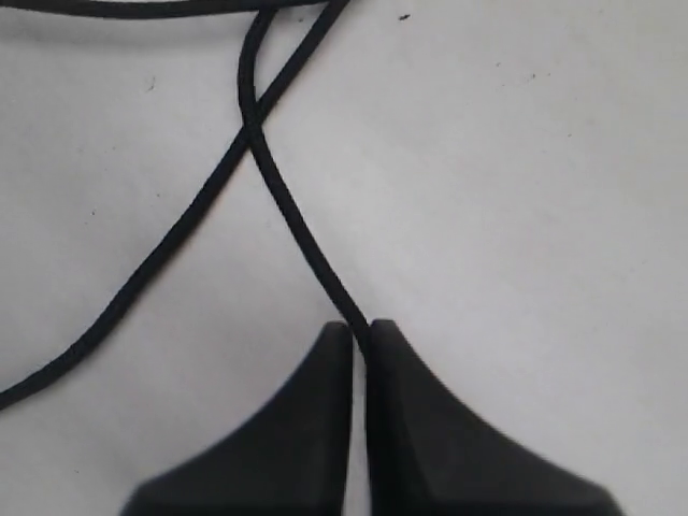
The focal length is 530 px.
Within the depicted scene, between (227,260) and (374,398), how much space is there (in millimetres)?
129

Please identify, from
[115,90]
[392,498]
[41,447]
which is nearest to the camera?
[392,498]

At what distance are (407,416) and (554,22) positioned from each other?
0.737 feet

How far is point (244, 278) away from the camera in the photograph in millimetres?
215

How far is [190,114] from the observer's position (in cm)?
22.4

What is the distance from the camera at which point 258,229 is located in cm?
21.8

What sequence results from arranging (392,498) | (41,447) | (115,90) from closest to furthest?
(392,498) < (41,447) < (115,90)

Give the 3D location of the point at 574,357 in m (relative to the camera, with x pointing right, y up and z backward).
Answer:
(0.095, -0.050, -0.219)

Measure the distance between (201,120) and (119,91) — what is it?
3.6 cm

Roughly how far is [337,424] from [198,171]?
0.545 feet

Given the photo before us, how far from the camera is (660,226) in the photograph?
23.0 cm

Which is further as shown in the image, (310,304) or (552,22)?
(552,22)

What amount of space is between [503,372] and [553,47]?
0.477 feet

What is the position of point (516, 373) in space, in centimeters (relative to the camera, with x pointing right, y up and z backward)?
(7.0, -5.6, -21.6)

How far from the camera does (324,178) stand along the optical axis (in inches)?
8.80

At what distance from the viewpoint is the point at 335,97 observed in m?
0.230

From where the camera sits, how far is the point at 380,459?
3.59 inches

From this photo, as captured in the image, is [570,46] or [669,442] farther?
[570,46]

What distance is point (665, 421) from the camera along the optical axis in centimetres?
21.7

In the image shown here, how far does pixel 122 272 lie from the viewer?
21.2 cm

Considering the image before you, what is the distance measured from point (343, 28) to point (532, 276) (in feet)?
0.443

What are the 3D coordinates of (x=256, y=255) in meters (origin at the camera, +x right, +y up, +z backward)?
(-0.035, -0.008, -0.217)

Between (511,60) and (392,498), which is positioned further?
(511,60)
